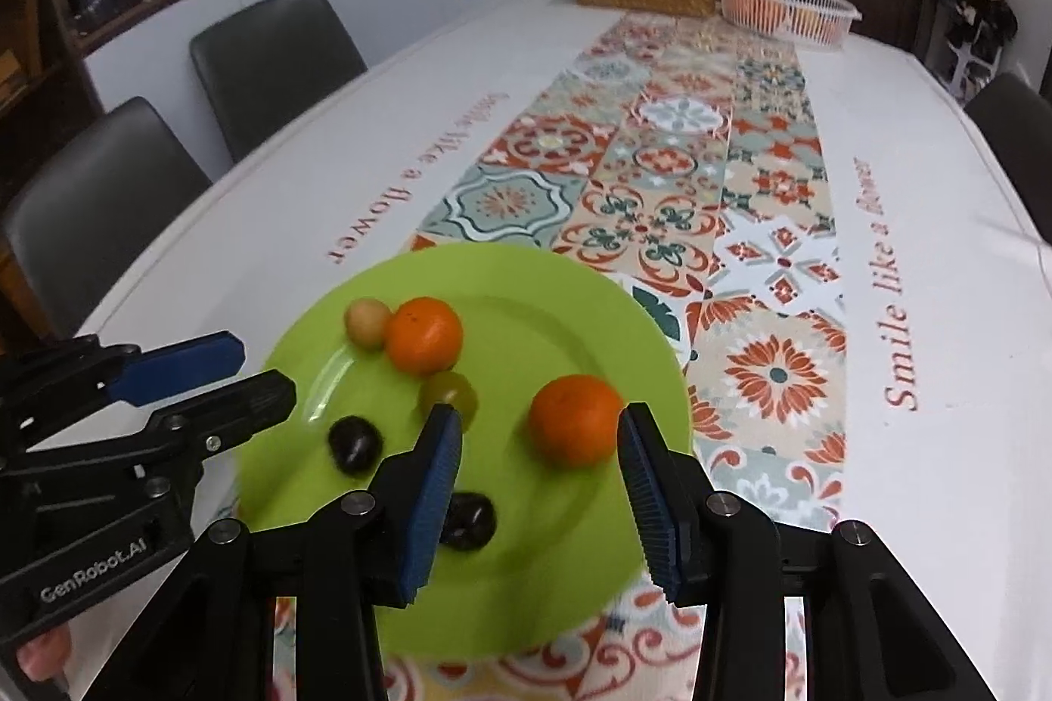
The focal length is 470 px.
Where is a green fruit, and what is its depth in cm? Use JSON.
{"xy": [450, 388], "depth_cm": 19.9}
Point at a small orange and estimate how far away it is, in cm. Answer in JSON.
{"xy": [425, 333], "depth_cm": 21.1}
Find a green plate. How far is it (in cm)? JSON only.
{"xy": [538, 316], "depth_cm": 24.3}
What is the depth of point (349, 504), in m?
0.07
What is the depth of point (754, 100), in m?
0.43
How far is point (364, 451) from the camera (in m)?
0.18
